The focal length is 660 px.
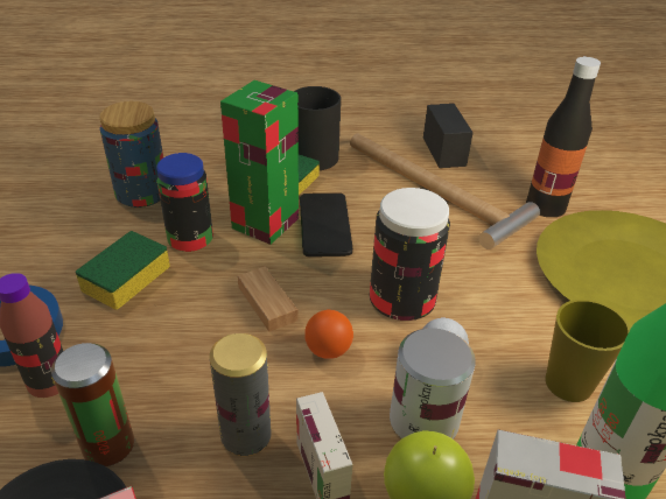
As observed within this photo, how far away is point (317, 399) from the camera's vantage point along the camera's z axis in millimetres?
634

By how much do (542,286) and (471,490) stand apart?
1.199 ft

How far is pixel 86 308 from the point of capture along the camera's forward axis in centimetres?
82.6

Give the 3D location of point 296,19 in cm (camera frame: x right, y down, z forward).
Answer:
(-8.8, -55.5, 159.7)

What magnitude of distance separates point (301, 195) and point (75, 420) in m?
0.52

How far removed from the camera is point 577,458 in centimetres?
47.0

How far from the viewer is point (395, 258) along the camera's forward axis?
0.76 meters

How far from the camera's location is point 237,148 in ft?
2.82

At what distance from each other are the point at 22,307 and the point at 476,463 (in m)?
0.48

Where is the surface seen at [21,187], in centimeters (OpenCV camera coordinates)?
(-49.4, -9.9, 102.8)

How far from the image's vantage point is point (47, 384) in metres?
0.70

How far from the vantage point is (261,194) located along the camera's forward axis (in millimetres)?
884

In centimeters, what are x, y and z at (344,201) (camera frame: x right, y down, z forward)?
(1.7, -7.4, 100.7)

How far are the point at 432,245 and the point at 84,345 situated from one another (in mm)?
383

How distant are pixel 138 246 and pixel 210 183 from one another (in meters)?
0.22

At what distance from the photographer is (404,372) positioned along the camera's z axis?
632mm

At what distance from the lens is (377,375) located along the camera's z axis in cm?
75.7
